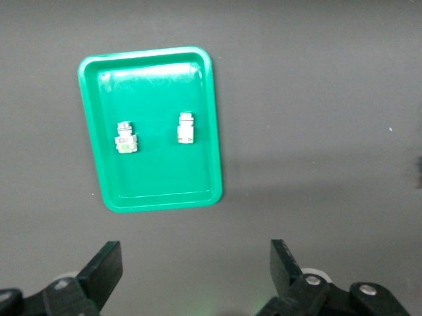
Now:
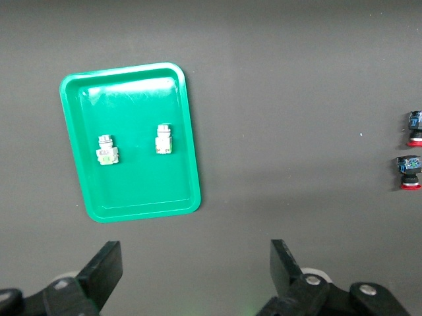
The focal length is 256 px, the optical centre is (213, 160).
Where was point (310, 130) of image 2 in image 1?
[338, 123]
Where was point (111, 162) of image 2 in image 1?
[130, 151]
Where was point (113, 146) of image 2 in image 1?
[132, 134]
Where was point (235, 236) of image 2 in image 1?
[254, 229]
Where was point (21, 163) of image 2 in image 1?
[35, 149]
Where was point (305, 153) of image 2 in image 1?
[331, 146]
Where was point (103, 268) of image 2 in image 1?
on the gripper
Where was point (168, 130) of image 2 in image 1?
[191, 119]
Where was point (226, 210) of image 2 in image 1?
[246, 203]
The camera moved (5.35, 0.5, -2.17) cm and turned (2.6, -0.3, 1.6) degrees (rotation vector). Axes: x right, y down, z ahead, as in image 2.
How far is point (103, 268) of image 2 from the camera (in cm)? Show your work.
Same point in image 1: it moves with the camera, so can't triangulate
Estimated depth ~ 12.7 cm
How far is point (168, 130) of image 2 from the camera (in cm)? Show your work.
Same point in image 1: (191, 119)
Lens distortion: small
Corrected for the turn = (191, 119) rotated by (-2.6, 0.3, -1.6) degrees = (192, 131)
Parallax in x = 192 - 168 = 24 px
Pixels from centre = 192 - 213 = -21 px
Depth = (focal length * move right - pixels from centre * move ahead) / parallax = (256 * 5.35 - (-21) * (-2.17)) / 24 = (1369.6 - 45.57) / 24 = 1324.03 / 24 = 55.2 cm
